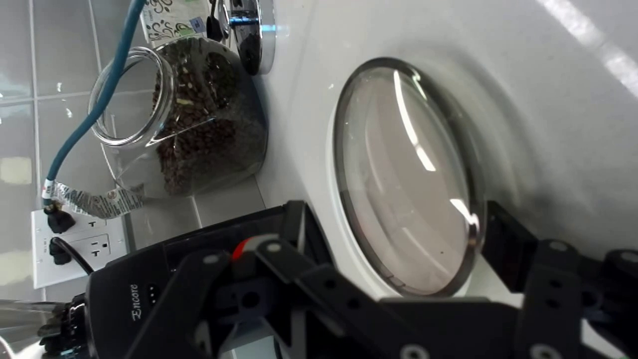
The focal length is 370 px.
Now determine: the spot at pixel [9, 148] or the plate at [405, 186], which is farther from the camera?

The spot at pixel [9, 148].

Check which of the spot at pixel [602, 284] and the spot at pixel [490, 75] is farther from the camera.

The spot at pixel [490, 75].

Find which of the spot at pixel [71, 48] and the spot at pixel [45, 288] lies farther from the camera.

The spot at pixel [71, 48].

